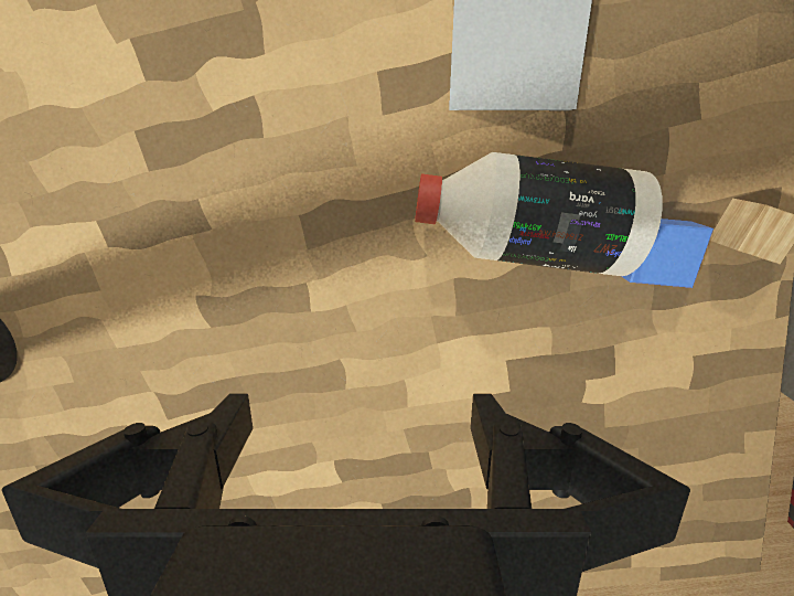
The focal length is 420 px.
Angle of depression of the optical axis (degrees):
69
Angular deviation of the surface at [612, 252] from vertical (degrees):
67
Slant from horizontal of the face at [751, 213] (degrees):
90
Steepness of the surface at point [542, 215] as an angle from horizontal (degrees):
6
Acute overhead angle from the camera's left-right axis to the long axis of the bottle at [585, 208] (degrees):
7
